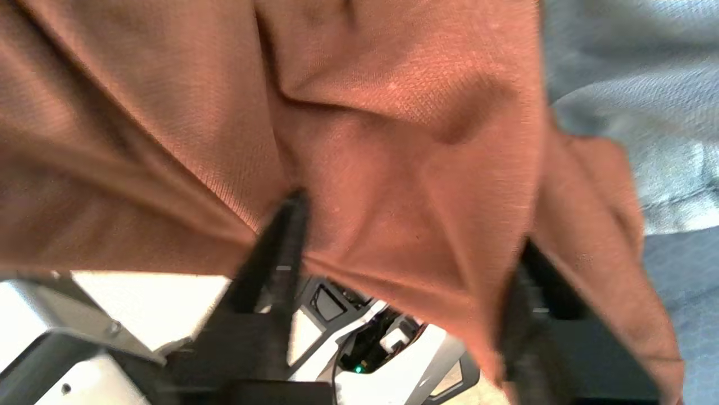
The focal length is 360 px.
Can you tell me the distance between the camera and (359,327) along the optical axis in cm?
68.0

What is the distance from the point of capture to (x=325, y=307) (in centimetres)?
70.0

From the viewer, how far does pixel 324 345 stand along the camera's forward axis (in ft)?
2.265

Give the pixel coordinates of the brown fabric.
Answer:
(394,113)

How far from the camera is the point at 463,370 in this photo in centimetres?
63.6
